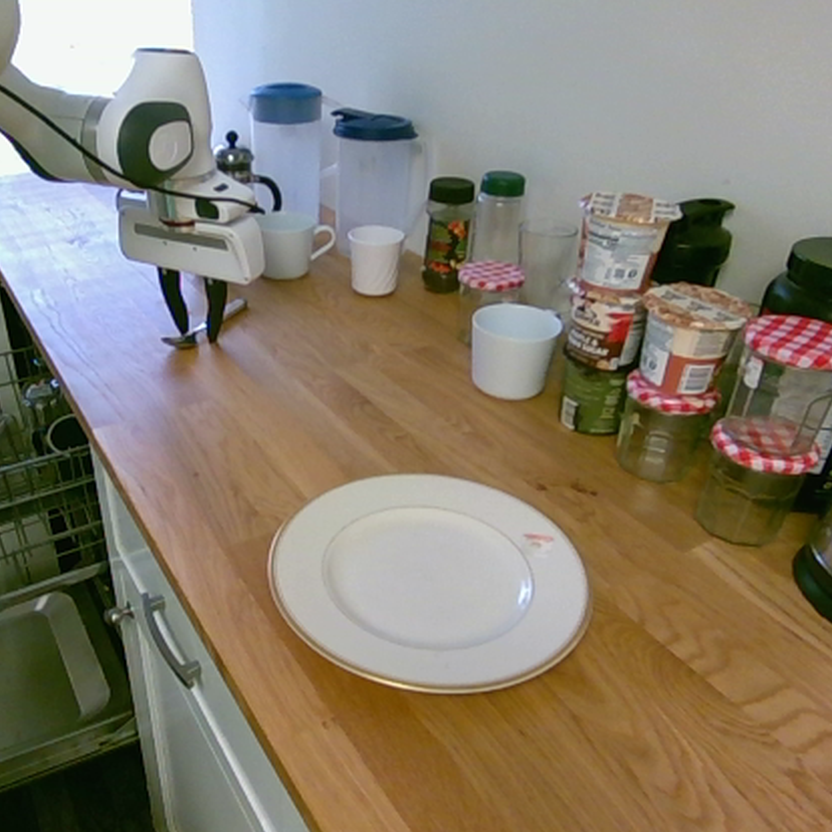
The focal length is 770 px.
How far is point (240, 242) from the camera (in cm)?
88.8
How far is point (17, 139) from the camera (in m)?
0.80
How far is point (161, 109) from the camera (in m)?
0.78
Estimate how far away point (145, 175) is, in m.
0.79
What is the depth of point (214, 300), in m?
0.97
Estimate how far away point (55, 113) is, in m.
0.79
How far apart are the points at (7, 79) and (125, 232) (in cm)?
25.6
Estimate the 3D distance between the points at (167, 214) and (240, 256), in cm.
9.6
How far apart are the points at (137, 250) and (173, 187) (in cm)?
13.6
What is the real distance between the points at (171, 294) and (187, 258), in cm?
7.3
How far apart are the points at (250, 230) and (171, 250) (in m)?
0.12
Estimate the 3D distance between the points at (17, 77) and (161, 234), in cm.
24.4
